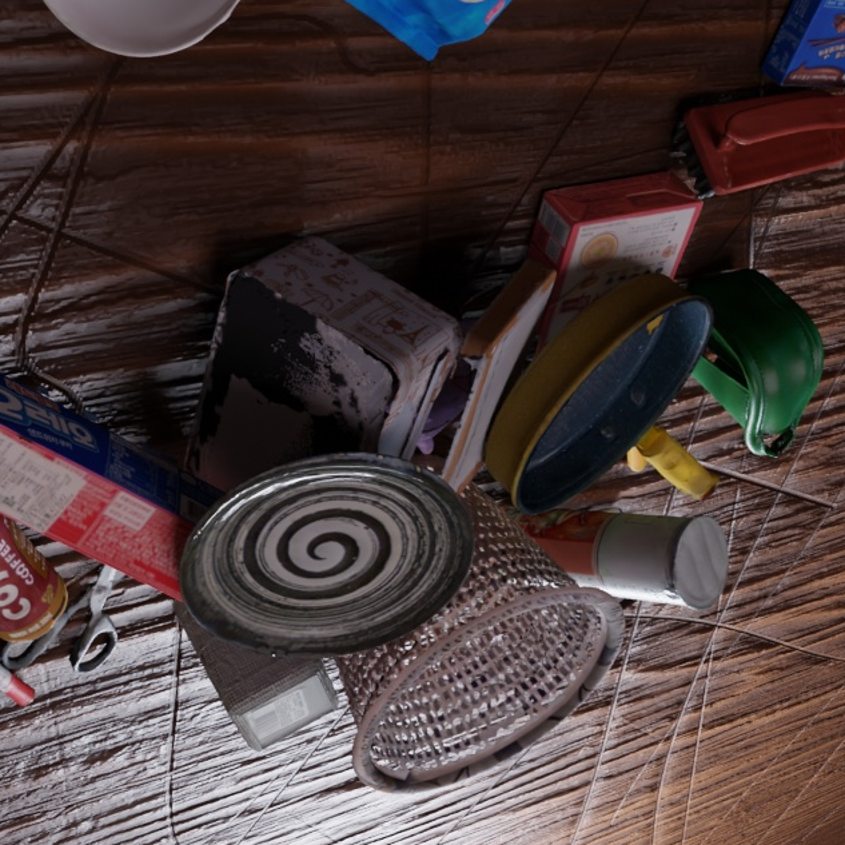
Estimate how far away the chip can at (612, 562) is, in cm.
99.6
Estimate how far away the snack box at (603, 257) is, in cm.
88.9
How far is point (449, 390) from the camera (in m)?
0.88
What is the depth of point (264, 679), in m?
0.91
